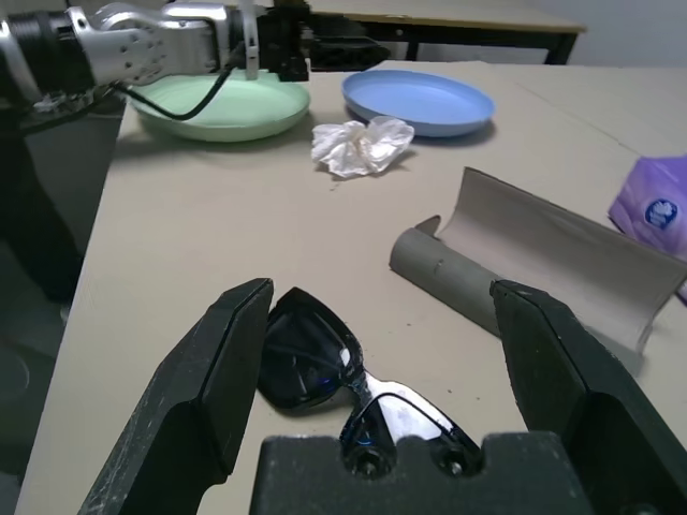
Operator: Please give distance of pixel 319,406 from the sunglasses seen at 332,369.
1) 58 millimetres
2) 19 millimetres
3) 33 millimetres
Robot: 2) 19 millimetres
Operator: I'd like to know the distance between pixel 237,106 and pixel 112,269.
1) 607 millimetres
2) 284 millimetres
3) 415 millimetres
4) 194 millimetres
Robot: 2) 284 millimetres
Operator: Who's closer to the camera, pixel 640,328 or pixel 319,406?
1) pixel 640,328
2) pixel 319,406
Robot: 2) pixel 319,406
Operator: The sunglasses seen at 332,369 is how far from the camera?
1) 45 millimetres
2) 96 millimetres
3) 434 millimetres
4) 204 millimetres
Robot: 4) 204 millimetres
